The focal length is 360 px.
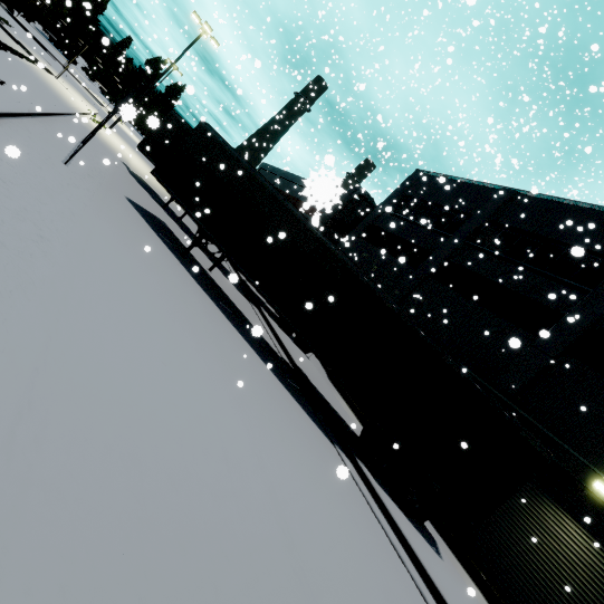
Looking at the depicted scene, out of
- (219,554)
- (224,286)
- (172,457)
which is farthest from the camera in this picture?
(224,286)

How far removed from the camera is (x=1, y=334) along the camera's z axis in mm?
3477

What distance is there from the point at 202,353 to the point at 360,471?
5.64 m

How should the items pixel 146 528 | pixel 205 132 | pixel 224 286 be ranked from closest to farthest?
pixel 146 528 < pixel 205 132 < pixel 224 286

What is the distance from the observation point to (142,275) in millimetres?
8248

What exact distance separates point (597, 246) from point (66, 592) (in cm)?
1927

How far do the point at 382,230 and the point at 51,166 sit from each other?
2176 cm

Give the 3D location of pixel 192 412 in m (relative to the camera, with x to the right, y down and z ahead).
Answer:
(-1.69, 1.69, 5.45)

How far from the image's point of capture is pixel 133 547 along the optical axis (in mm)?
3001

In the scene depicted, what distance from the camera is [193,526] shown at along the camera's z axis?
12.3ft

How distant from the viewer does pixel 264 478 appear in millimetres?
5713

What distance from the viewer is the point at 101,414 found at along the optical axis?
382cm

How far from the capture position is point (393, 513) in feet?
29.6

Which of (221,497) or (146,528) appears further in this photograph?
(221,497)

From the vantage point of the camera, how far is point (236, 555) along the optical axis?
3923mm

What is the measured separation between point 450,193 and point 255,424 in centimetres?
2277

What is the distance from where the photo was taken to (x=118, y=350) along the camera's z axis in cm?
506

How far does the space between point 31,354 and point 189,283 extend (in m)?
7.73

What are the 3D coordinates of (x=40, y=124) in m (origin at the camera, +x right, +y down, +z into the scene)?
(-8.26, -5.61, 10.78)

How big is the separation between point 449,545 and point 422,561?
6526mm

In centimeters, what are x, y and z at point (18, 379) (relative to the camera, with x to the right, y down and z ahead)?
(-268, 72, 327)

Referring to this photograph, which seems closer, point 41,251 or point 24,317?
point 24,317

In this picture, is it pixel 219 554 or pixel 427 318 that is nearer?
pixel 219 554
